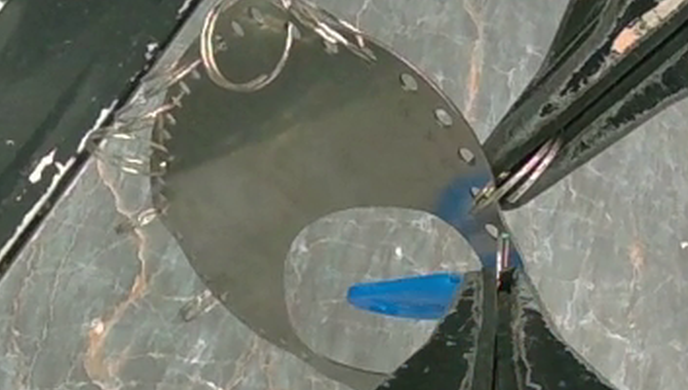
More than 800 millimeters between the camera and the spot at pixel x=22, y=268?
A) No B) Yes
A
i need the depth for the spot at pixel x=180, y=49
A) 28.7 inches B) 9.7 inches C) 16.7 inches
C
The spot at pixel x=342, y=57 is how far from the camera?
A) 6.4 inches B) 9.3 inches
A
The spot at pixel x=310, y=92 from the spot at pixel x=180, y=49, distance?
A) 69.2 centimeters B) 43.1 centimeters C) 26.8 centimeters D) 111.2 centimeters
C
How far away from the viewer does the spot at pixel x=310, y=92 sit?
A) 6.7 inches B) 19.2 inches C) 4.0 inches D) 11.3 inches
A
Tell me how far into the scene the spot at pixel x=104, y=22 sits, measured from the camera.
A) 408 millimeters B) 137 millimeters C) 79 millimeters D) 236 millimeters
A
